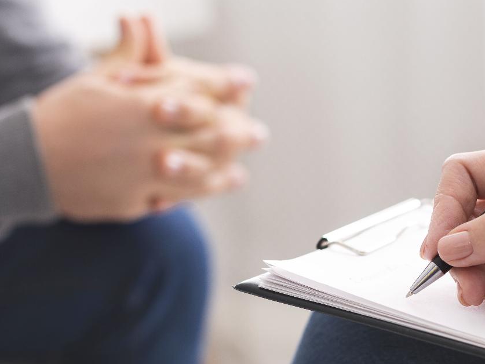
Judging by depth only, is point column 447, row 206 nearer to the viewer than point column 76, row 162? Write 1 for yes and 0 for no.
Answer: 1
Is the metal clip on clipboard at pixel column 369, row 224 nearer the camera than point column 91, row 157, or is it the reverse?
Answer: metal clip on clipboard at pixel column 369, row 224
Checking: how far is the clipboard at pixel column 360, row 318 from point column 91, row 157, in mm?
Answer: 544
How far away from the viewer does the clipboard at pixel column 360, row 318 sit, in mm?
Answer: 737
Say the depth of point column 446, row 258. Give it in mm.
Answer: 731
